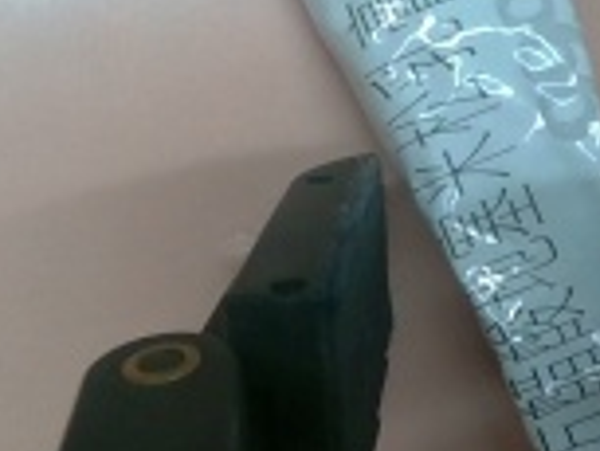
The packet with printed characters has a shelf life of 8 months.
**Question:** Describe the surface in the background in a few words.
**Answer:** A plain, pale pinkish surface

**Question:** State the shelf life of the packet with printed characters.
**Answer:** 8 months

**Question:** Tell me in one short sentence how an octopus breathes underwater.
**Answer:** An octopus breathes underwater using gills.

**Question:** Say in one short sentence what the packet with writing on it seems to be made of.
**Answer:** It seems to be made of shiny, flexible plastic film.

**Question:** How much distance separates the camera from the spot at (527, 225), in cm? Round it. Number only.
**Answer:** 9

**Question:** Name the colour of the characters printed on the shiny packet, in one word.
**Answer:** Black

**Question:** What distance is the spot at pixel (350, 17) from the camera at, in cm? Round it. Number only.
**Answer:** 10

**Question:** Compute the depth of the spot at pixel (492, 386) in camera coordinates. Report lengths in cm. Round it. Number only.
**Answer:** 11

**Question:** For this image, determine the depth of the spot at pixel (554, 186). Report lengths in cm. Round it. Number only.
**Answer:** 9

